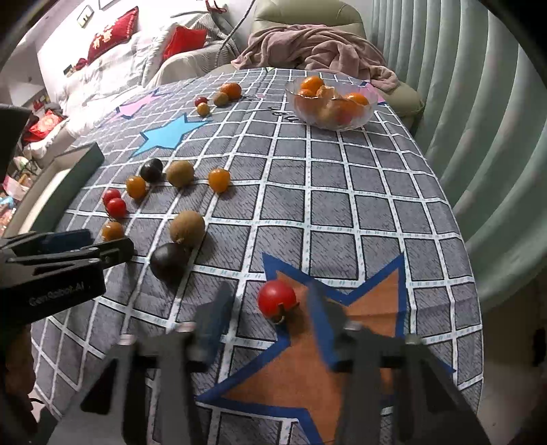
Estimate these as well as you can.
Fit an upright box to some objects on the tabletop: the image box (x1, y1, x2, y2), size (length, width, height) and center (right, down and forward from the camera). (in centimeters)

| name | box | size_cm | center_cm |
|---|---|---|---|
| dark purple round fruit | [150, 243, 190, 283] | [2.9, 2.0, 2.0] | [-6.8, 2.8, 12.7] |
| brown kiwi fruit | [169, 210, 205, 247] | [2.5, 2.0, 2.2] | [-5.9, 0.7, 14.1] |

